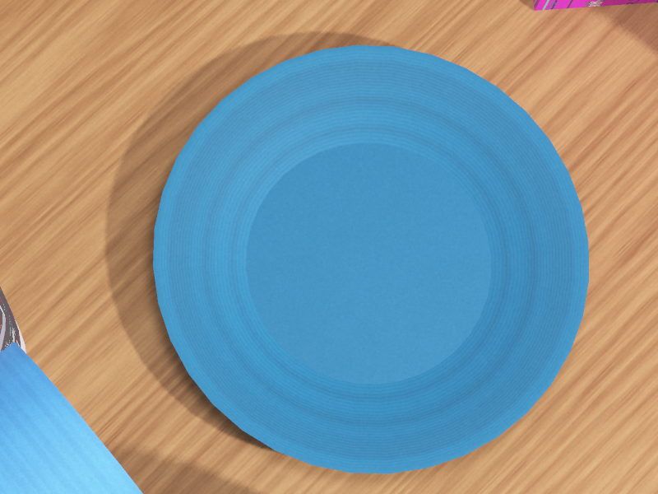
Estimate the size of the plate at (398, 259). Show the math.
Actual span: about 21.8 cm
Opposite edges: (154, 253), (588, 265)
Span in the image = sqrt((588 - 154)^2 + (265 - 253)^2) = 434 px
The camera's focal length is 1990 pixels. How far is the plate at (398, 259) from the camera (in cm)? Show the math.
Distance = focal length * actual span / span in the image = 1990 * 21.8 / 434 = 100.0 cm
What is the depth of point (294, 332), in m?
1.007
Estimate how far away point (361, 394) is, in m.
1.000
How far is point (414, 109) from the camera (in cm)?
102.9
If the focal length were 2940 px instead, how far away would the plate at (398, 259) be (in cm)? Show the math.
Distance = focal length * actual span / span in the image = 2940 * 21.8 / 434 = 147.7 cm
